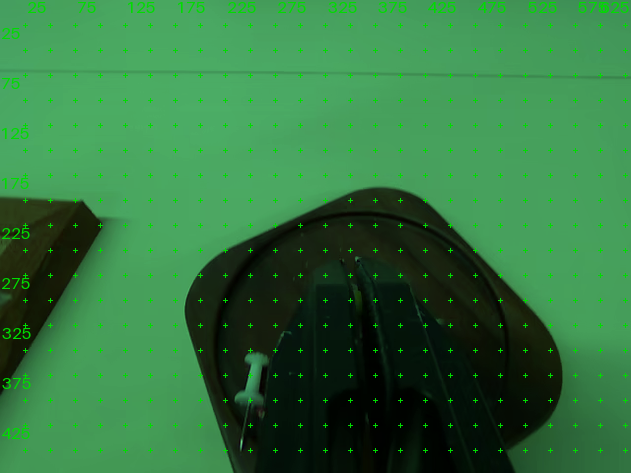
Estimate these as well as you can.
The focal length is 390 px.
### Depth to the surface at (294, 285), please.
about 13.3 cm

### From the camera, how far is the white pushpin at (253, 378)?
about 10.9 cm

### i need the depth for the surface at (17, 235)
about 15.1 cm

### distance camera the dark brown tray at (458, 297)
about 12.6 cm

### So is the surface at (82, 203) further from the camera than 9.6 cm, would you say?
yep

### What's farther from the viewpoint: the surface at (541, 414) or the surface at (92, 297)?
the surface at (92, 297)

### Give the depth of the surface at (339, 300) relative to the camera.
about 7.3 cm

